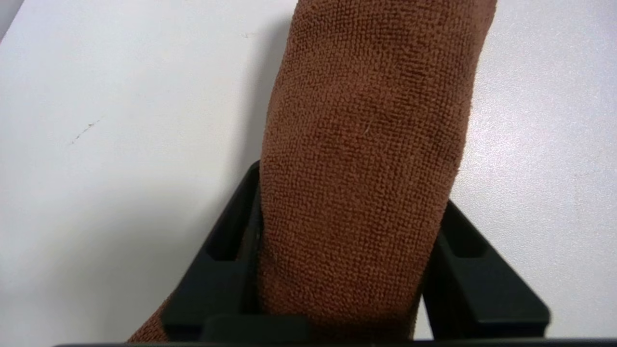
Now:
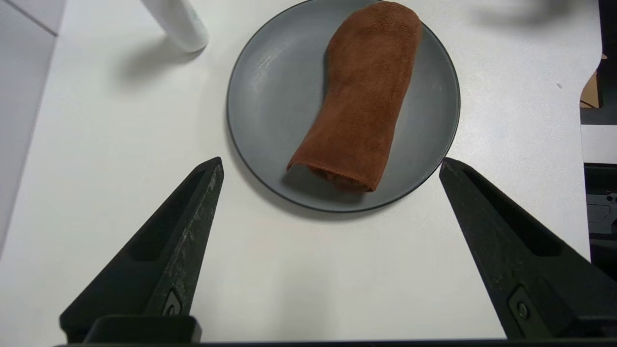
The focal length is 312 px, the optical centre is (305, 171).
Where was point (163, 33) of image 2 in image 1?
out of view
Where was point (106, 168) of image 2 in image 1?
out of view
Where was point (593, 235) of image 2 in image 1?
out of view
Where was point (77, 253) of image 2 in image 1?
[187, 36]
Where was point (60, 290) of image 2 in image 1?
[127, 104]
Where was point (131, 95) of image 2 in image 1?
out of view
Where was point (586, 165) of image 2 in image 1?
out of view
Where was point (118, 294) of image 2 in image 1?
on the gripper
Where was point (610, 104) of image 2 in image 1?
out of view
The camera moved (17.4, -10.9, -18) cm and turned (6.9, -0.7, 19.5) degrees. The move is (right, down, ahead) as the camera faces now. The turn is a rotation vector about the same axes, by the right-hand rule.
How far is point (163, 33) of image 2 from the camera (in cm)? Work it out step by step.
In image 1: out of view, so can't triangulate
Depth by eye ≈ 36.1 cm
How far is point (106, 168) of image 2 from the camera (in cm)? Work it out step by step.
In image 1: out of view, so can't triangulate
Depth by eye ≈ 33.8 cm
